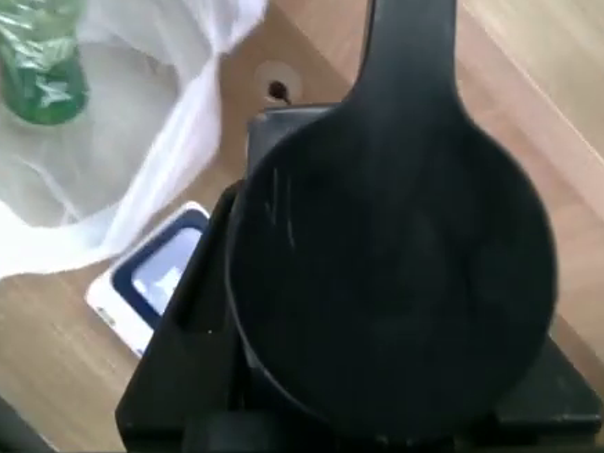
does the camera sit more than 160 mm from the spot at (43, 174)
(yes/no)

Yes

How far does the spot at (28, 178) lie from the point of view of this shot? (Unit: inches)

About 15.1 in.

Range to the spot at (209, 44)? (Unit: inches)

Close to 16.5 in.

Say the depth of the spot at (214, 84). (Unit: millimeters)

The camera is 453 mm from the spot at (214, 84).

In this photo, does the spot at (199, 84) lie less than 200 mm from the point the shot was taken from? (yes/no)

No

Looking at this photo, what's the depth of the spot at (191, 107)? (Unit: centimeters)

The camera is 43.4 cm from the spot at (191, 107).

